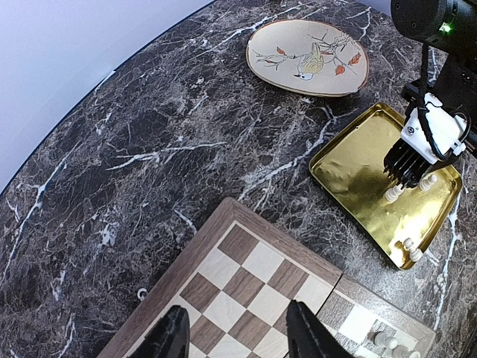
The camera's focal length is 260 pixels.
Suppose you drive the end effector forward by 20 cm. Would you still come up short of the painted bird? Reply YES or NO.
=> YES.
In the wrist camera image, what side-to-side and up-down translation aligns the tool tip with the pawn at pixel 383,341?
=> Right 14.0 cm, then down 12.5 cm.
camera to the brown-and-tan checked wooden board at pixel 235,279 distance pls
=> 23.3 cm.
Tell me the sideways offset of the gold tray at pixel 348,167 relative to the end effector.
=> Right 13.9 cm.
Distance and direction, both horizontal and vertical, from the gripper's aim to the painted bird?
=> Right 12.0 cm, then up 10.7 cm.
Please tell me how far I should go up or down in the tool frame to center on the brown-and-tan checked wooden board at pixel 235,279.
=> Down 9.5 cm.
